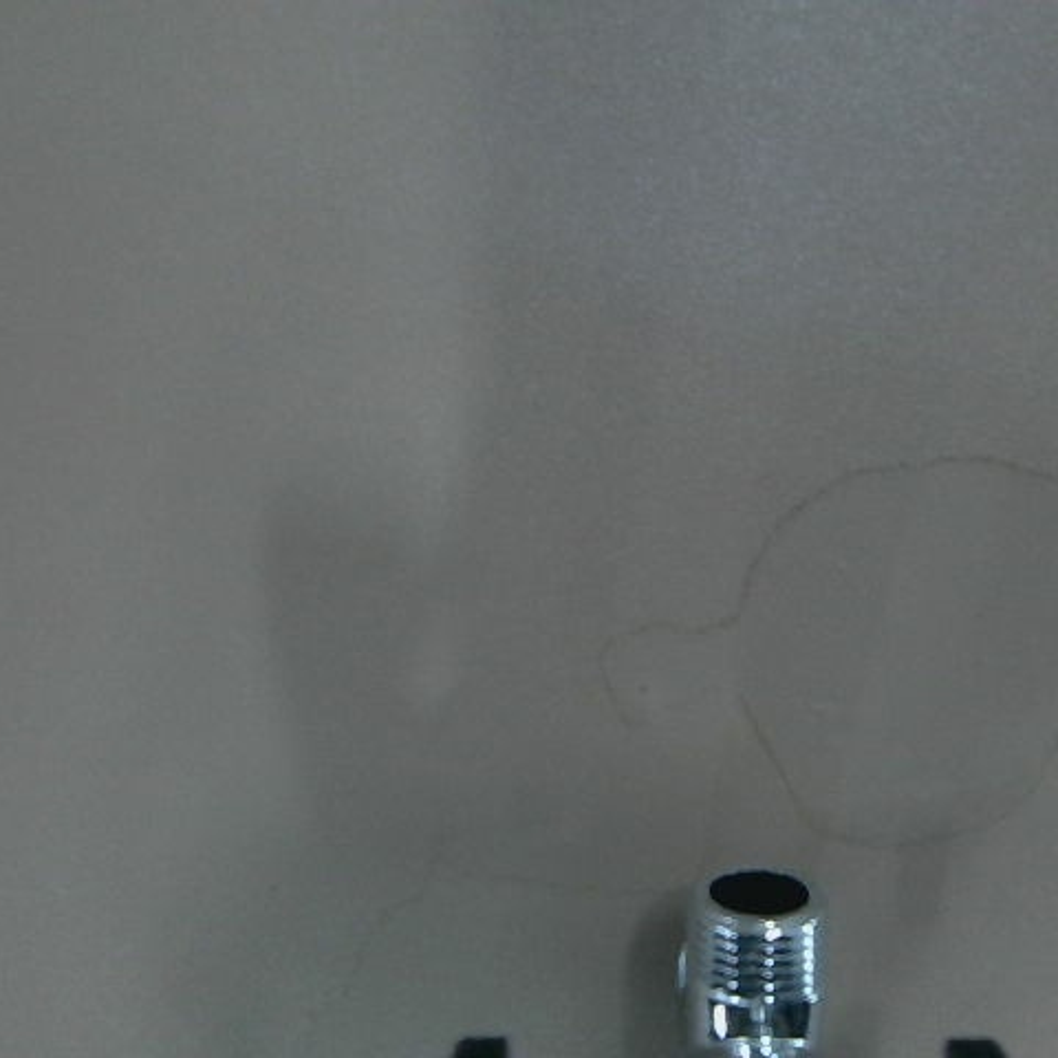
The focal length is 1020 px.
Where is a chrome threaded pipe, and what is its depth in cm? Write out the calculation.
Position in the image: (750, 970)
Opposite edges: (679, 960), (818, 966)
Apparent span = sqrt((818 - 679)^2 + (966 - 960)^2) = 139 px
True span ≈ 2.0 cm
Distance = focal length * true span / apparent span = 1020 * 2.0 / 139 = 14.7 cm
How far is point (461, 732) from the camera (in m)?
0.175
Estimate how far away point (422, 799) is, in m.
0.177
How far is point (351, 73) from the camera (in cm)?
16.1
